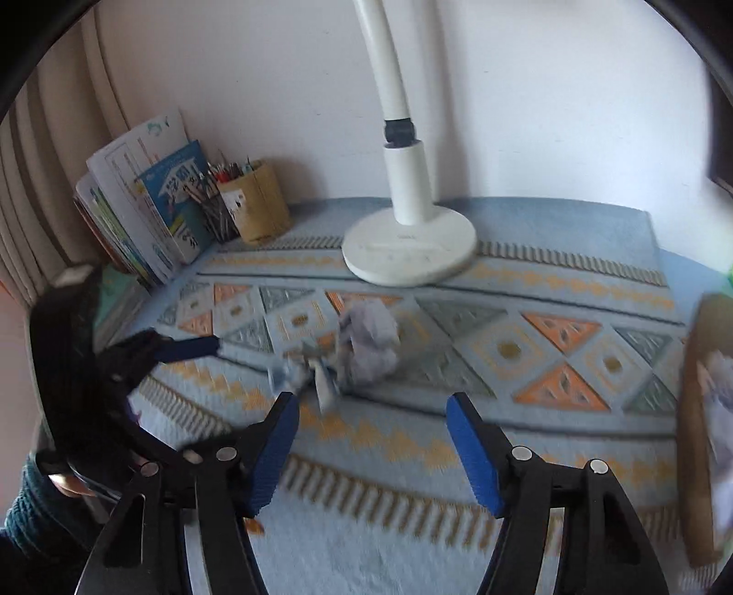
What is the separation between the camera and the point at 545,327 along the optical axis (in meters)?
0.204

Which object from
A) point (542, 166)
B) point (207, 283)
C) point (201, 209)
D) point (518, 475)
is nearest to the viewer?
point (518, 475)

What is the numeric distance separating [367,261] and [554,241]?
221 millimetres

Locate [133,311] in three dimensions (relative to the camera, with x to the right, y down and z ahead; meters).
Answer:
(-0.444, -0.024, 0.392)

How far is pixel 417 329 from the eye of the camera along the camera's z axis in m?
0.233

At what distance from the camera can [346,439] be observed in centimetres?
18.2

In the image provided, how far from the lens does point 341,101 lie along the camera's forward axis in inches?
11.20

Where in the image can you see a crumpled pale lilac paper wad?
(370, 341)

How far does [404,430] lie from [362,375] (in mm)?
50

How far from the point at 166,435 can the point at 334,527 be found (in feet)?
0.625

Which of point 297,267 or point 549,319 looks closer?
point 549,319

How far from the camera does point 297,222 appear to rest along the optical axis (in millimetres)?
425

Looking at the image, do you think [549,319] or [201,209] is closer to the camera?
[549,319]

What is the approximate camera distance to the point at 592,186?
0.242m

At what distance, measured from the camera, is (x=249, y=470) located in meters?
0.067

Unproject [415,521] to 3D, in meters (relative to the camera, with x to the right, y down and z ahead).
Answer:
(0.027, 0.117, 0.136)

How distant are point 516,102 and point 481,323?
10.41 inches

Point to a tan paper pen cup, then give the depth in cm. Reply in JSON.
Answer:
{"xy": [257, 206], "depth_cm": 38.1}

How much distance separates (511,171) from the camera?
285mm
